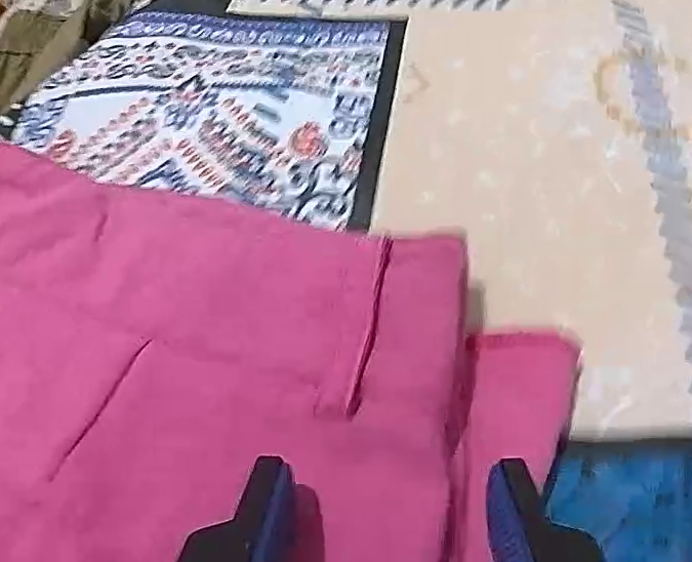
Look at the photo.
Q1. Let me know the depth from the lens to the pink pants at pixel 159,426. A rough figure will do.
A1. Roughly 5 inches.

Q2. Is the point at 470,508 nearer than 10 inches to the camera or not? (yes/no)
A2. Yes.

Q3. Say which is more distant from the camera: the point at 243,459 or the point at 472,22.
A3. The point at 472,22.

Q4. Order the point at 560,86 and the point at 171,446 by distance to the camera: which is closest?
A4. The point at 171,446.

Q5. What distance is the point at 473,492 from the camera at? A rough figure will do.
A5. Roughly 5 inches.

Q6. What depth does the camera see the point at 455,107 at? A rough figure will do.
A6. Roughly 9 inches.

